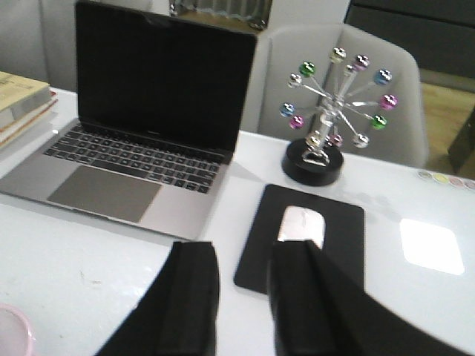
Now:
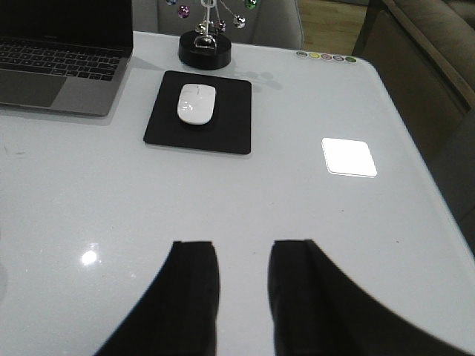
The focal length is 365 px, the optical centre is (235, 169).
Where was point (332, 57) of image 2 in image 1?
[464, 183]
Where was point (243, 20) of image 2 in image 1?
[366, 140]
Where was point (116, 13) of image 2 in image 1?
[223, 118]
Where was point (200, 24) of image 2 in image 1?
[313, 138]
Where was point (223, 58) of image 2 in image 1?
[333, 175]
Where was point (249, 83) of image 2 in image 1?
[361, 210]
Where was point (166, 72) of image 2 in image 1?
[267, 186]
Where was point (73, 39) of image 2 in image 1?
[174, 137]
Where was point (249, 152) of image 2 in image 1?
hidden
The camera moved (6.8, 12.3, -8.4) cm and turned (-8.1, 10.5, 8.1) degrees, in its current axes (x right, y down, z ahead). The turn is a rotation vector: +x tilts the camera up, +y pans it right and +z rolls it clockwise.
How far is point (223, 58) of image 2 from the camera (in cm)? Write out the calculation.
In image 1: (333, 175)
Lens distortion: small
Without the rotation = (333, 175) rotated by (8.1, -10.5, -8.1) degrees = (261, 115)
Shift in y = 115 - 58 = 57 px
Pixels from centre = 115 - 169 = -54 px
Depth = (focal length * move down - pixels from centre * move ahead) / shift = (365 * 12.3 - (-54) * (-8.4)) / 57 = (4489.5 - 453.6) / 57 = 4035.9 / 57 = 70.8 cm
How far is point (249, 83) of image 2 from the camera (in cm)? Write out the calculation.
In image 1: (361, 210)
Lens distortion: small
Without the rotation = (361, 210) rotated by (8.1, -10.5, -8.1) degrees = (290, 145)
Shift in y = 145 - 83 = 62 px
Pixels from centre = 145 - 169 = -24 px
Depth = (focal length * move down - pixels from centre * move ahead) / shift = (365 * 12.3 - (-24) * (-8.4)) / 62 = (4489.5 - 201.6) / 62 = 4287.9 / 62 = 69.2 cm
